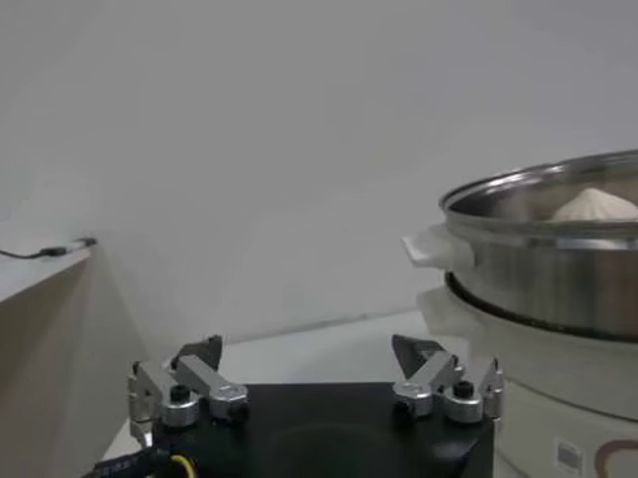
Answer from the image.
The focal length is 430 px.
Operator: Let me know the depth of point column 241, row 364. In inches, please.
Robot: 24.8
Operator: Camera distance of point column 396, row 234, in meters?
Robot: 0.693
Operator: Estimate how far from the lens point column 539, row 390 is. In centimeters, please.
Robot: 31.3
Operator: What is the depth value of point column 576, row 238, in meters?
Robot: 0.258
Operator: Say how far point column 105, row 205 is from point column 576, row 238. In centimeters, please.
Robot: 64.8
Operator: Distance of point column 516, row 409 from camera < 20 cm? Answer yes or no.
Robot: no
